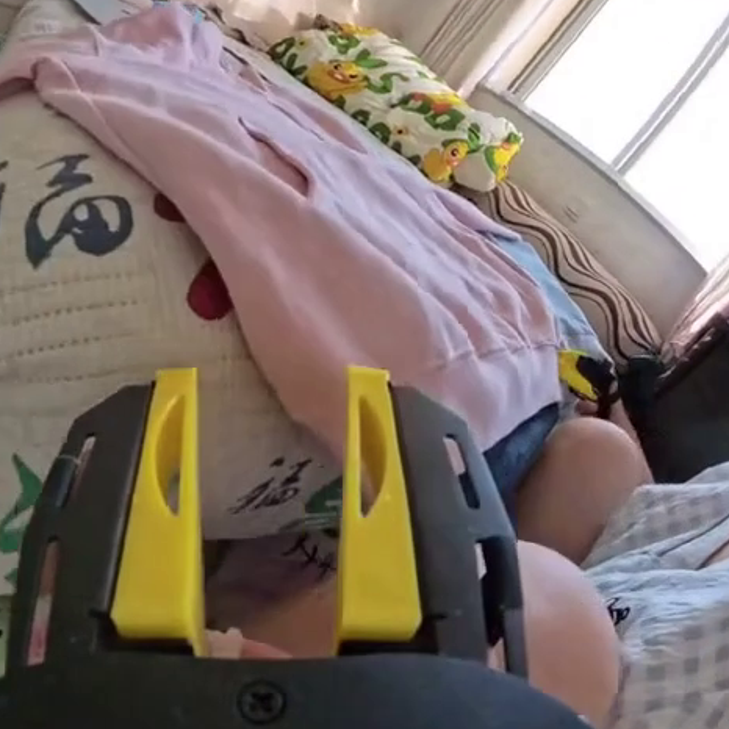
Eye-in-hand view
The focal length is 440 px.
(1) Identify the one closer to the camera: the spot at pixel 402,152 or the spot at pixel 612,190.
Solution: spot at pixel 402,152
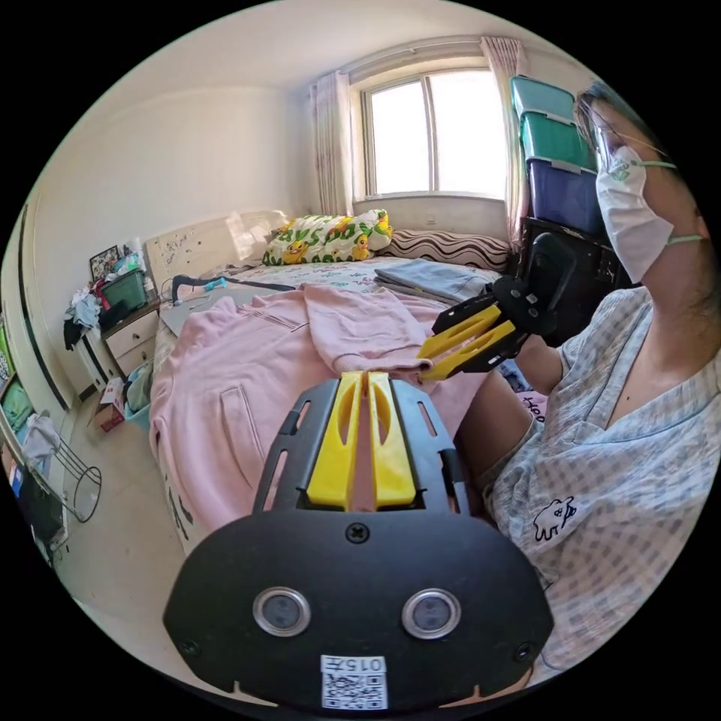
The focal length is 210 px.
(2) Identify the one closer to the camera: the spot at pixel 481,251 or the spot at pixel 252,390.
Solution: spot at pixel 252,390
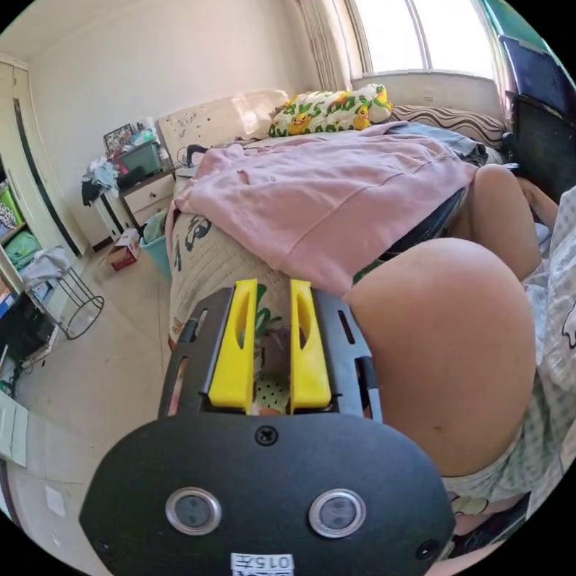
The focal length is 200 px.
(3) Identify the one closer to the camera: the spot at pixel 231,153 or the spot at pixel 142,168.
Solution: spot at pixel 231,153
